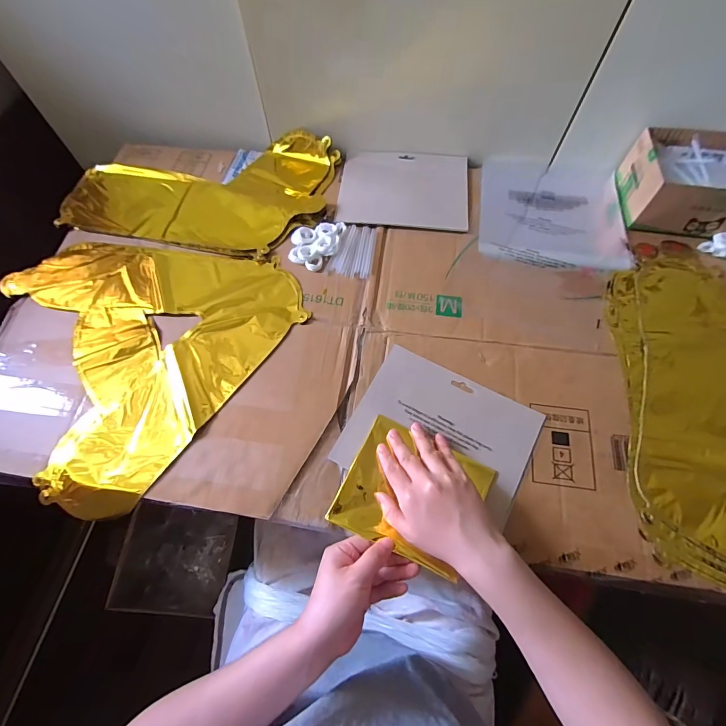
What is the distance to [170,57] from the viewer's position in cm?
92.4

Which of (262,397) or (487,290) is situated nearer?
(262,397)

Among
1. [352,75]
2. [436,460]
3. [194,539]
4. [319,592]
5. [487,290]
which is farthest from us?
[194,539]

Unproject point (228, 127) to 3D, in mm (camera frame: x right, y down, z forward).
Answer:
(-390, -669, 1082)

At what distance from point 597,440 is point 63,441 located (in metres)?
0.61

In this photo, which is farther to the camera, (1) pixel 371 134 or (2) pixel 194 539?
(2) pixel 194 539

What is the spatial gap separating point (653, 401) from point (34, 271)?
32.99 inches

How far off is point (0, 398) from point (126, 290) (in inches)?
8.61

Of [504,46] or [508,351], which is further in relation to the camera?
[504,46]

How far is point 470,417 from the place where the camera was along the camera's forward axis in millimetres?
420

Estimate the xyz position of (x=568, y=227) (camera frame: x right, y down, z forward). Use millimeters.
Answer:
(295, -191, 553)

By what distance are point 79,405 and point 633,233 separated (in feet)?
2.57

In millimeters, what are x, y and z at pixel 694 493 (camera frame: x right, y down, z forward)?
(340, 136, 378)

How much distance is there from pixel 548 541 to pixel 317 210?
1.711 feet

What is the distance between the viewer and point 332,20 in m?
0.51

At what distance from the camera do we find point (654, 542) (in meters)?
0.36

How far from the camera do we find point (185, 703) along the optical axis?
11.16 inches

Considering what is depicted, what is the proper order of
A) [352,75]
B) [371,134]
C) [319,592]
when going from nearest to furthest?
1. [319,592]
2. [352,75]
3. [371,134]

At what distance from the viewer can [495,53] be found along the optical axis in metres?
0.53

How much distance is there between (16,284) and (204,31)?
2.762 ft

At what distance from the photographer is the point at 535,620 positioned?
0.933 ft

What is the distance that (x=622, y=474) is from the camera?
1.295 ft

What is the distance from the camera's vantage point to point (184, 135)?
1025 mm
